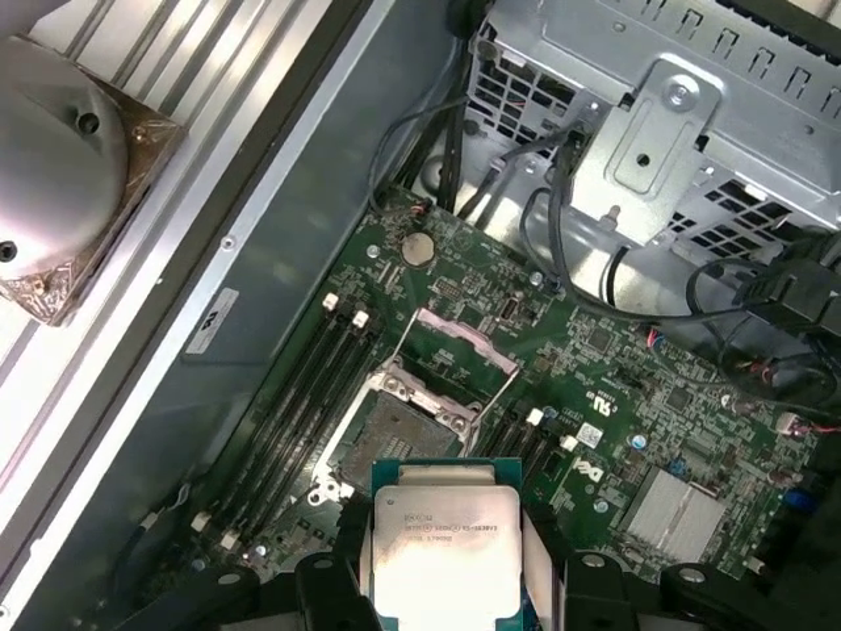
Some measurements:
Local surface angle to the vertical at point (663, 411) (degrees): 88
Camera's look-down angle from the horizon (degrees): 84
